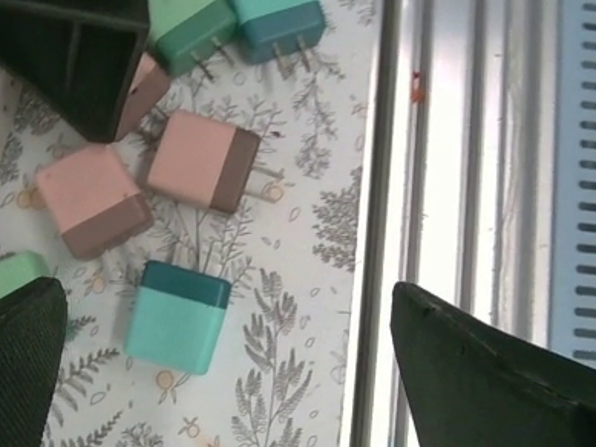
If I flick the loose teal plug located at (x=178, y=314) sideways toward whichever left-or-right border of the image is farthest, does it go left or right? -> right
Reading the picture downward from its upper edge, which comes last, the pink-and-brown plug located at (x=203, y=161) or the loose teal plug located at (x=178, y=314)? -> the loose teal plug
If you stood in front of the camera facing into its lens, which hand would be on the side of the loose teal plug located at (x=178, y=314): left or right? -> right
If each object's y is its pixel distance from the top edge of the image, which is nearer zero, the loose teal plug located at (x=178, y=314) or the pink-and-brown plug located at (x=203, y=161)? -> the pink-and-brown plug
